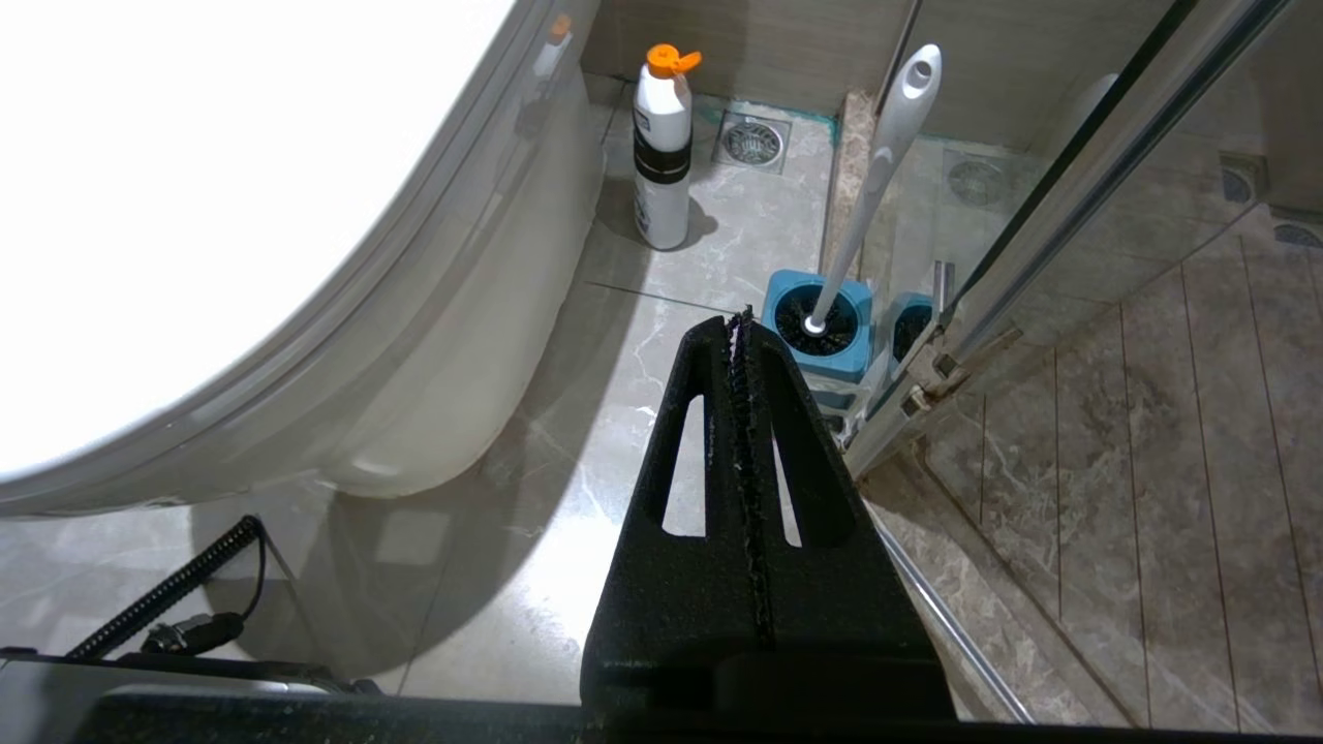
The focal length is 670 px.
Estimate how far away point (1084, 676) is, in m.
0.569
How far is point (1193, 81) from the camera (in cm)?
22.5
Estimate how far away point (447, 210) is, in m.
0.368
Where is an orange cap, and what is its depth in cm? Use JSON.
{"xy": [668, 65], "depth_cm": 59.1}
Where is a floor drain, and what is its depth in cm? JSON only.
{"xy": [750, 137], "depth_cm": 87.6}
